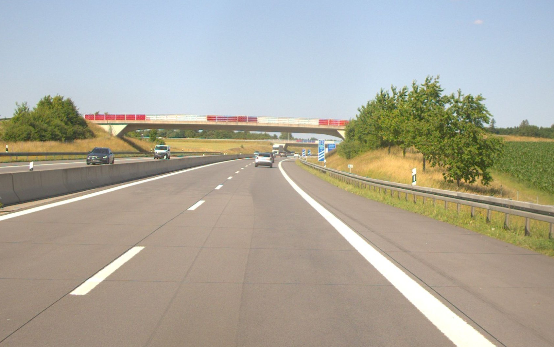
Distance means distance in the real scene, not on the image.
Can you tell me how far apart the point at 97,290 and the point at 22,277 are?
1659 mm

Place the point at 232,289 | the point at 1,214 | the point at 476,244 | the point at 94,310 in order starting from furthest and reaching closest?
the point at 1,214
the point at 476,244
the point at 232,289
the point at 94,310

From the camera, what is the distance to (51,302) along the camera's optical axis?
36.6 feet

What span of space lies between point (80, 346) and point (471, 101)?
225ft

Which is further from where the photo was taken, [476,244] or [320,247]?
[476,244]

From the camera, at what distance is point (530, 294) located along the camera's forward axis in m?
12.5

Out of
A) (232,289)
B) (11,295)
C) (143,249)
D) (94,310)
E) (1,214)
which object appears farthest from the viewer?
(1,214)

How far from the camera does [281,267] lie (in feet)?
49.2

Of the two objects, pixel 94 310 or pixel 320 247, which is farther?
pixel 320 247

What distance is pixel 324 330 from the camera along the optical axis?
9698 mm

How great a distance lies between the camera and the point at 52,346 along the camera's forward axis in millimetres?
8626

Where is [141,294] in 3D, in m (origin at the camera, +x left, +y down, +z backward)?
(1.44, 1.28, -11.90)

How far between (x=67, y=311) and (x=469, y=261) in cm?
768

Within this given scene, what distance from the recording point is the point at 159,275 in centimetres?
1367

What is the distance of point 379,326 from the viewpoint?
1000 cm

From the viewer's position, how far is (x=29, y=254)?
16044 millimetres

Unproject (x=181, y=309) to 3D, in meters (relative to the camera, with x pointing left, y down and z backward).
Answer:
(0.92, 1.29, -10.78)

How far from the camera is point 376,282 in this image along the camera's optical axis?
44.8 feet

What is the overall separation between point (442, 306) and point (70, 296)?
3.82 meters

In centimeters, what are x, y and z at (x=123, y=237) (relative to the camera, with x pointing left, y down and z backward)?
(267, 110, -1948)

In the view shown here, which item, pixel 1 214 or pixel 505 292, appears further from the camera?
pixel 1 214

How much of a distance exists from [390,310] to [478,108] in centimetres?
6634

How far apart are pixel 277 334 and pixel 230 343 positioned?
0.63 meters
